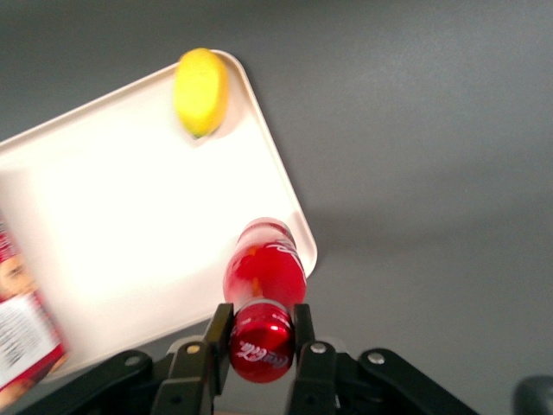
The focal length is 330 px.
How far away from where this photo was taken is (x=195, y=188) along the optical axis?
1.126 ft

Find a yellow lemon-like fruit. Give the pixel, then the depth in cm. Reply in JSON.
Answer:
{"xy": [201, 91], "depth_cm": 30.0}

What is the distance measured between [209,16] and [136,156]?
15.8 cm

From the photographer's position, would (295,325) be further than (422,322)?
No

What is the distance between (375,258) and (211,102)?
8.82 inches

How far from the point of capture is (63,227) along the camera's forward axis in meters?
0.352

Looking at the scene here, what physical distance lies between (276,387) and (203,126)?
286mm

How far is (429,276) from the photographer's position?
34.8 cm

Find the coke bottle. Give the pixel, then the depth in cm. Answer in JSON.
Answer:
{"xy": [264, 277], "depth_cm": 16.2}

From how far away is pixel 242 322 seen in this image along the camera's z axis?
0.124m

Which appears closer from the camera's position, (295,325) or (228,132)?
(295,325)

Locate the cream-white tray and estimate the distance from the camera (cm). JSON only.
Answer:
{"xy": [121, 225], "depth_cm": 35.0}

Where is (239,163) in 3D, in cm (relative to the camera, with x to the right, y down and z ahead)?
(-4.1, -4.5, 33.9)

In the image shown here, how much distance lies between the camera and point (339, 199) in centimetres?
33.9

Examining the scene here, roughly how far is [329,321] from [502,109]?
0.907 ft

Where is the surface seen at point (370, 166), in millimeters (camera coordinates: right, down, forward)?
(90, -42, 335)

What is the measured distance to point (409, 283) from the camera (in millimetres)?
349

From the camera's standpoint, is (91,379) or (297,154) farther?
(297,154)

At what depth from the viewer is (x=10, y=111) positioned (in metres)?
0.345

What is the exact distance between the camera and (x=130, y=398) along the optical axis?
97 millimetres
